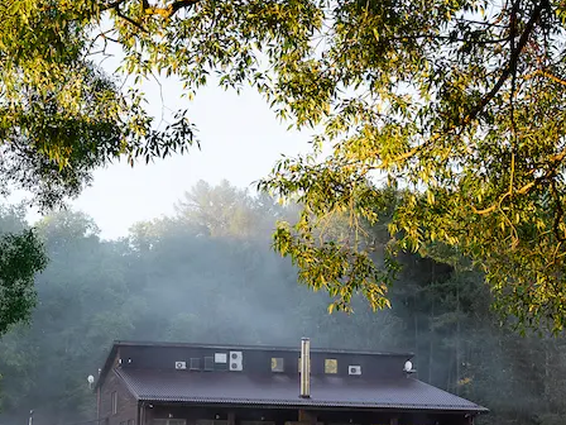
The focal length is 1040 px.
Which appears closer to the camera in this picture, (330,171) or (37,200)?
(330,171)

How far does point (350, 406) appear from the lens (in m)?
36.9

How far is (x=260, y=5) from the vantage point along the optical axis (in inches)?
317

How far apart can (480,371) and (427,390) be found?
1498cm

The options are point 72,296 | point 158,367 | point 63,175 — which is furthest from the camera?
point 72,296

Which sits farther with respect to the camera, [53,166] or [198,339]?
[198,339]

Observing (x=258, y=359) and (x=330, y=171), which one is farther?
(x=258, y=359)

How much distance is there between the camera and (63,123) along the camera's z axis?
7176mm

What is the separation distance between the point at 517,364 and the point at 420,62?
152 ft

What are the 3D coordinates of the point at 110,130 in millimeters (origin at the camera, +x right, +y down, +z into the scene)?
(-1276, -603, 7635)

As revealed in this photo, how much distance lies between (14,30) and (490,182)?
14.6ft

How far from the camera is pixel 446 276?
2373 inches

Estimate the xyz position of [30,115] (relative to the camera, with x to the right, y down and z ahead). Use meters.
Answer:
(-1.73, -0.67, 7.06)

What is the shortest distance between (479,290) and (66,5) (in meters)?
51.5

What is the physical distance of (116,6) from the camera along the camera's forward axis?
270 inches

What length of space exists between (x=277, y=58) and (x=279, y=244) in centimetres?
149

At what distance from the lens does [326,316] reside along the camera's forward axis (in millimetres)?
63951

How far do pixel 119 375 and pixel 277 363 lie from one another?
640 cm

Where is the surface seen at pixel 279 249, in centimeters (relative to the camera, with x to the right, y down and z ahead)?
(-3, 32, 879)

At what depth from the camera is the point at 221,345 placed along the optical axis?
4022 cm

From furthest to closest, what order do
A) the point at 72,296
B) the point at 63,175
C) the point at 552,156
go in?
the point at 72,296 > the point at 63,175 > the point at 552,156

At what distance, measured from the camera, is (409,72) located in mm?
8845

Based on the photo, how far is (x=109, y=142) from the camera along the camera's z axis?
7.79 meters
